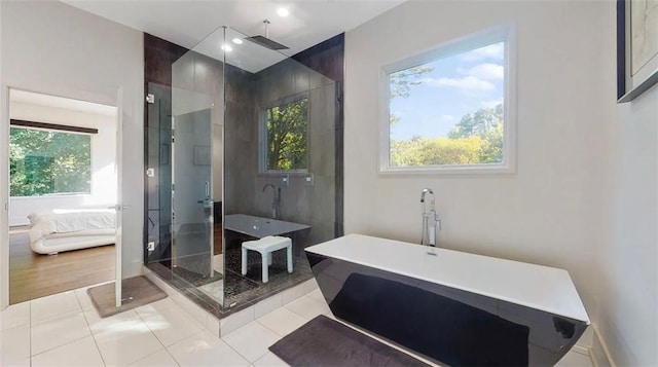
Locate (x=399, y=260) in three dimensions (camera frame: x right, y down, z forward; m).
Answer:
(0.64, 0.70, 2.38)

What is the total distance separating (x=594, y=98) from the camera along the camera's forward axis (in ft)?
5.96

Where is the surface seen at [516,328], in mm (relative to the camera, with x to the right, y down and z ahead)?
(986, 762, 1387)

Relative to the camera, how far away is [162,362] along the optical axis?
1749mm

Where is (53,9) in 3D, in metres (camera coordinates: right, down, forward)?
(-2.72, -1.72, 2.61)

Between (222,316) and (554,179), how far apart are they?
2741mm

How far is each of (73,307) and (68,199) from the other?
5464 mm

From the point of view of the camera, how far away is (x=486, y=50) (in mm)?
2342

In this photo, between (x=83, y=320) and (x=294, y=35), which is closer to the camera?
(x=83, y=320)

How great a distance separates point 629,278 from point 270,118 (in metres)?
3.60

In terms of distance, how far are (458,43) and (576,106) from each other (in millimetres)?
1082

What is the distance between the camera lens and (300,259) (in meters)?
3.35

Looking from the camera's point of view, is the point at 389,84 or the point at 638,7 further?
the point at 389,84

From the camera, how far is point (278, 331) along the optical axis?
211 centimetres

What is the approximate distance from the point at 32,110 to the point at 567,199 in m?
8.94

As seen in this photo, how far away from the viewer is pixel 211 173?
3051mm

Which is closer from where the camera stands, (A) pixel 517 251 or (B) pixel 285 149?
(A) pixel 517 251

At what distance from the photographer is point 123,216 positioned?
3.12 m

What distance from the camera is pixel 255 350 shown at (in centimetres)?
188

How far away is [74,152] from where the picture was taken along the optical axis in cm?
626

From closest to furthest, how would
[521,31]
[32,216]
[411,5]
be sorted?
[521,31]
[411,5]
[32,216]

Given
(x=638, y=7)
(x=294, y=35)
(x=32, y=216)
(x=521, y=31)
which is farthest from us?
(x=32, y=216)

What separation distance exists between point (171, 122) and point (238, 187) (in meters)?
1.25
